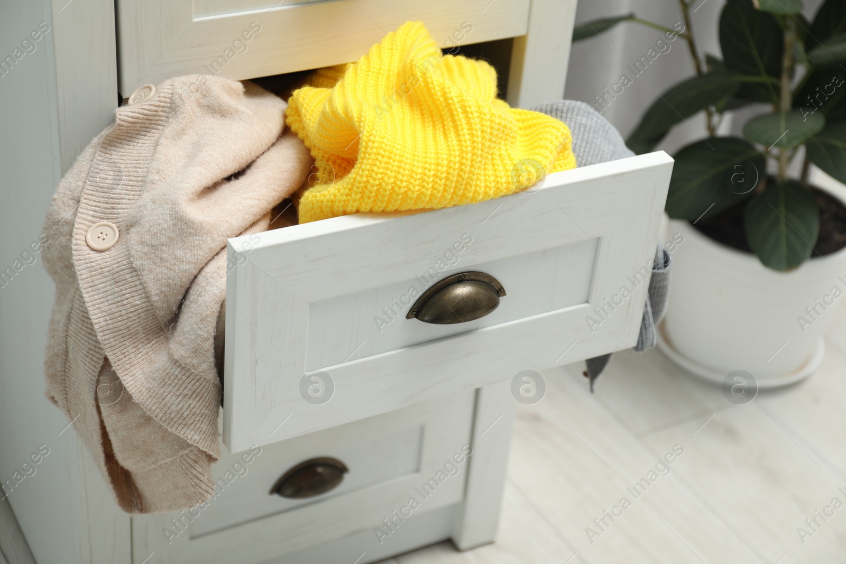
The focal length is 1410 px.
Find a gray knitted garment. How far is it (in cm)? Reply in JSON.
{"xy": [605, 150], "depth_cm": 117.5}
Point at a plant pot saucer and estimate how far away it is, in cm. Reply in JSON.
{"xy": [722, 376], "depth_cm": 181.2}
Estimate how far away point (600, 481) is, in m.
1.658
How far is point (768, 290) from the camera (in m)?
1.693
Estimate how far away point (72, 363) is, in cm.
107.7
